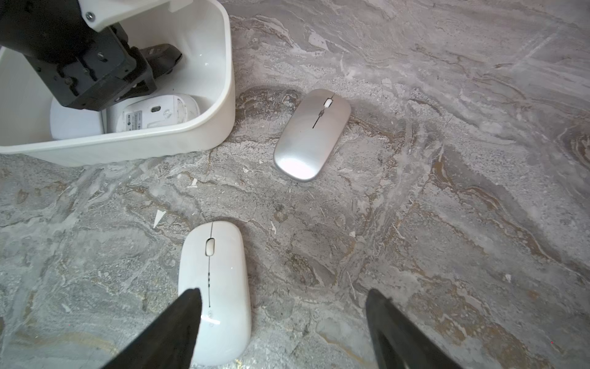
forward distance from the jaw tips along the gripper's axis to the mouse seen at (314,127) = 16.1 centimeters
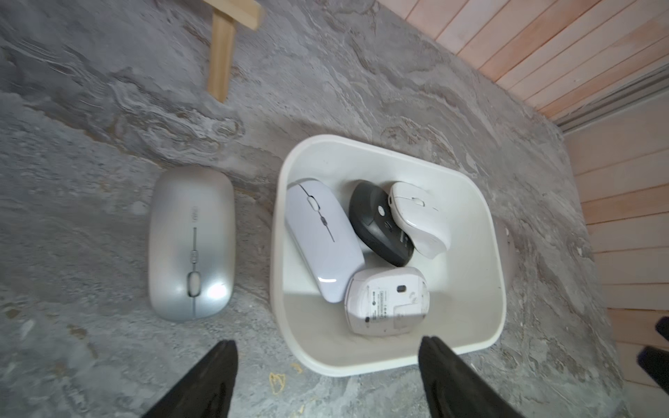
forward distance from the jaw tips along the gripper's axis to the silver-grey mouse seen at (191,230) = 8.3 centimeters
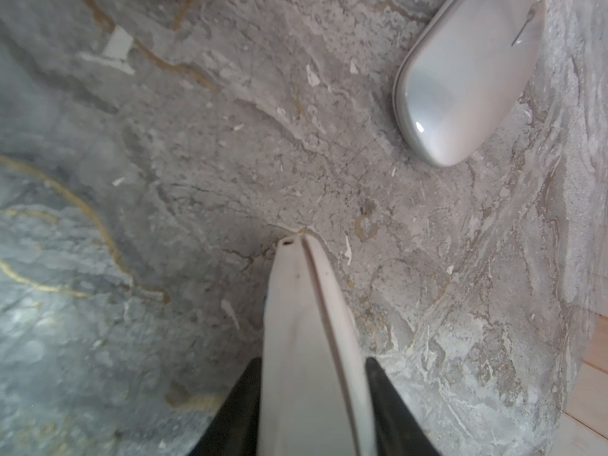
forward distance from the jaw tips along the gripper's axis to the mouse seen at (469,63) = 6.4 centimeters
